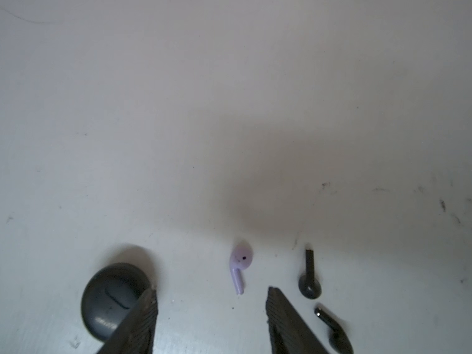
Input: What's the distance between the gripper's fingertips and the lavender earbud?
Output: approximately 74 millimetres
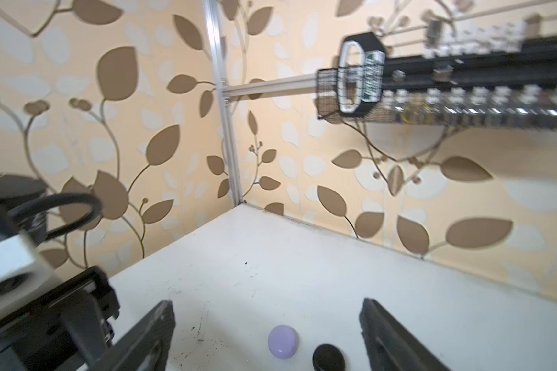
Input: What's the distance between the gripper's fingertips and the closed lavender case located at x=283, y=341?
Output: approximately 333 millimetres
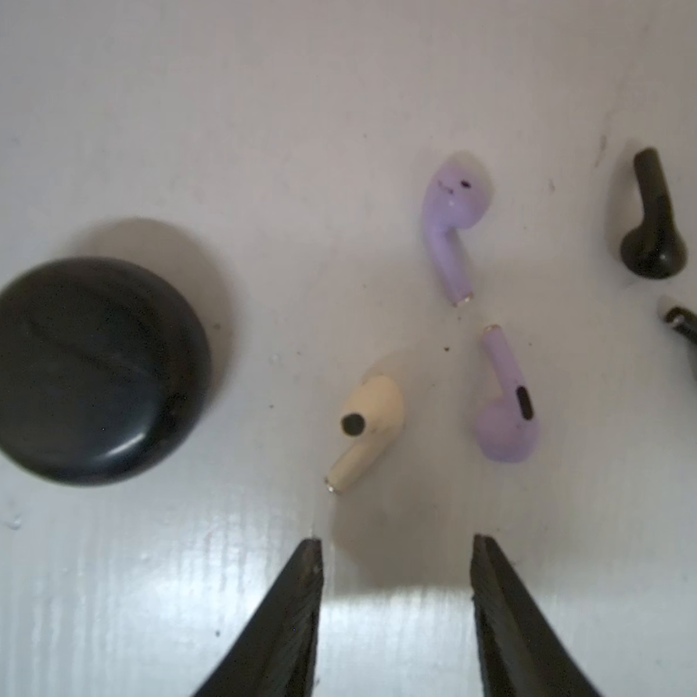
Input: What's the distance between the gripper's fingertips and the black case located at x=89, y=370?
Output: approximately 80 millimetres
